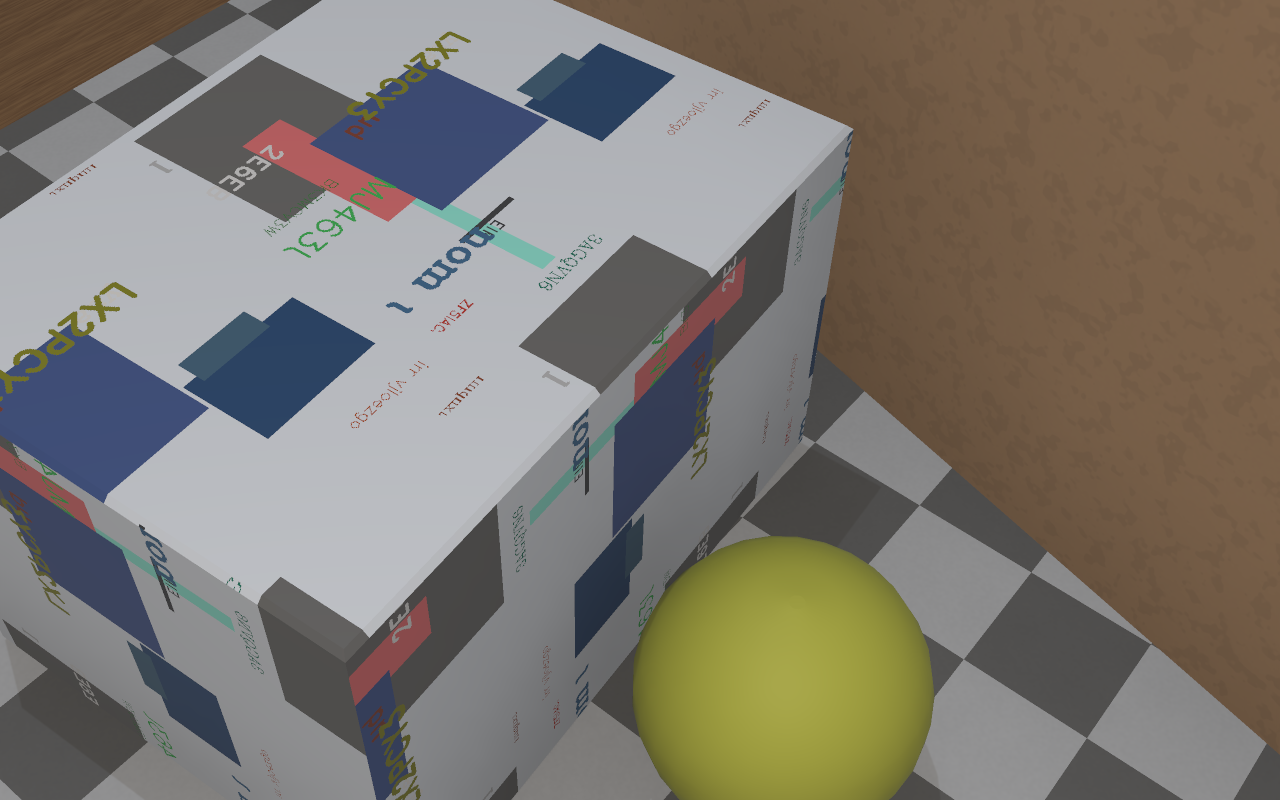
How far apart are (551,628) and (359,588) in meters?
0.045

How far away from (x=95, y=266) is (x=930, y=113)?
0.379 ft

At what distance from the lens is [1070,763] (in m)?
0.217

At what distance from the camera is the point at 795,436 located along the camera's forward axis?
25.0 centimetres

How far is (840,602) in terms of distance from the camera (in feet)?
0.614

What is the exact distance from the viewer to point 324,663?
0.498ft

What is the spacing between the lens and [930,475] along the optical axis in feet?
0.825

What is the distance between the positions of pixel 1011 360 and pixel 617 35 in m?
0.076

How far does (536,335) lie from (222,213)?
45 millimetres

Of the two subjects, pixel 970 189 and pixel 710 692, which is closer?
pixel 710 692

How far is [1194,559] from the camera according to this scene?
0.214m

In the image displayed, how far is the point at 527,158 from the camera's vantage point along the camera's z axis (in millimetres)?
198

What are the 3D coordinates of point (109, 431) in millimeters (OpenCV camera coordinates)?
(-58, 3, 166)

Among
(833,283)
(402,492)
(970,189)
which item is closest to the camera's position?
(402,492)

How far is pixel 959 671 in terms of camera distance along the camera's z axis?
227mm

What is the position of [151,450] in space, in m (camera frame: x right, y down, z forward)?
(-0.053, 0.005, 0.164)

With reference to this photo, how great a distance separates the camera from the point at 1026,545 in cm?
24.2

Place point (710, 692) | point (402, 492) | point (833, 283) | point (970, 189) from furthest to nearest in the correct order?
point (833, 283) → point (970, 189) → point (710, 692) → point (402, 492)

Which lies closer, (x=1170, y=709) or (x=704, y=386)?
(x=704, y=386)

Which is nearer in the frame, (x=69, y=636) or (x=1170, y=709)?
(x=69, y=636)

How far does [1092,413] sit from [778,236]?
5.6 centimetres

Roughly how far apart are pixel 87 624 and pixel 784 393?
0.106m

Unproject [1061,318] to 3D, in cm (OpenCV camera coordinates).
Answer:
(6.0, -1.2, 21.4)
